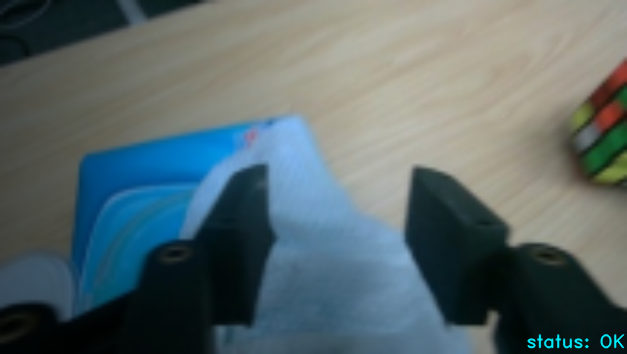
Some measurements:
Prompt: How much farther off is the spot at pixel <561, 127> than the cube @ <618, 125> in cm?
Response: about 6.4 centimetres

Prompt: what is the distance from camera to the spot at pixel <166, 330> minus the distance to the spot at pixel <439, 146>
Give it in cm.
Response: about -21.2 centimetres

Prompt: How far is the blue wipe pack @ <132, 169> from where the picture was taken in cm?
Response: about 16.4 centimetres

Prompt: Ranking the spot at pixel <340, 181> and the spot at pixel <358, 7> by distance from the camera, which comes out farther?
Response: the spot at pixel <358, 7>

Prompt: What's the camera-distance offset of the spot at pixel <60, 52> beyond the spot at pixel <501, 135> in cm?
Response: about 5.6 centimetres

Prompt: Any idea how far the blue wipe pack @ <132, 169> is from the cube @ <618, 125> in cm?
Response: about 27.4 centimetres

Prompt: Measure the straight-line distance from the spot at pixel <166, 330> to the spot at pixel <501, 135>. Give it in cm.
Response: about 28.0 centimetres

